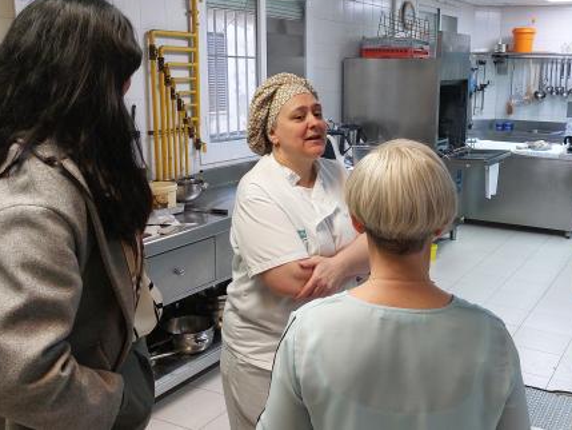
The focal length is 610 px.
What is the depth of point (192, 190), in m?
3.256
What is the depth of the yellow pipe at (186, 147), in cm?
353.7
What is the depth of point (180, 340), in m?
3.020
